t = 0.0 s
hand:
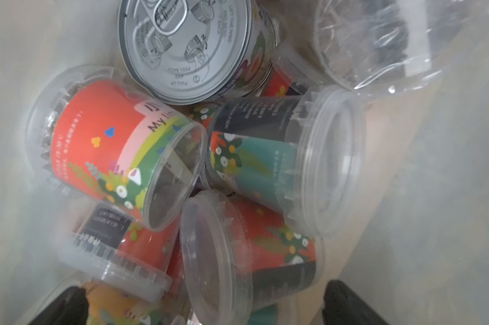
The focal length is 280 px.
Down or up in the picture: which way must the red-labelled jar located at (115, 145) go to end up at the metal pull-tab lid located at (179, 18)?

Up.

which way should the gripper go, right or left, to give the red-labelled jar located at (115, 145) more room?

Right.

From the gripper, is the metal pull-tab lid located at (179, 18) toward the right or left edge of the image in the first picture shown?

Left.

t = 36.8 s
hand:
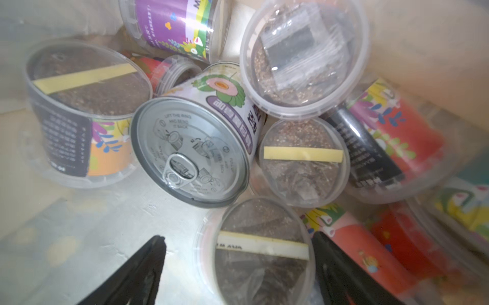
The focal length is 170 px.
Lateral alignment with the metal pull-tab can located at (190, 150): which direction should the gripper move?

Left.

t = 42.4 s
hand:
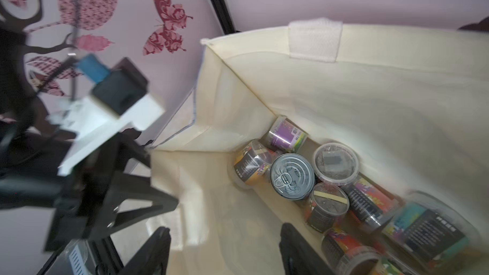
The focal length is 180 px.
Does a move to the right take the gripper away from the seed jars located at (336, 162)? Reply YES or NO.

NO.

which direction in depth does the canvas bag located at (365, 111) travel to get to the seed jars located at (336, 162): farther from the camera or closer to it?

Farther.

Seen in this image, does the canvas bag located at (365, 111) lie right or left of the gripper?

Right.

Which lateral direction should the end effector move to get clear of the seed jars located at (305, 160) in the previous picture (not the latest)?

Left.

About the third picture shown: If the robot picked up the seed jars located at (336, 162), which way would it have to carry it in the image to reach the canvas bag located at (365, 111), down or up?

Up.

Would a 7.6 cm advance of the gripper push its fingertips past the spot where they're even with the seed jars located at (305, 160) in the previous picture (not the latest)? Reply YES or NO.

YES.

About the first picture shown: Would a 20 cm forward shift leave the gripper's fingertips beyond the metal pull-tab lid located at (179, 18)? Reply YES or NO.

YES.

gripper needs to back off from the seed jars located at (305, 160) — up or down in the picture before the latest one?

Down.

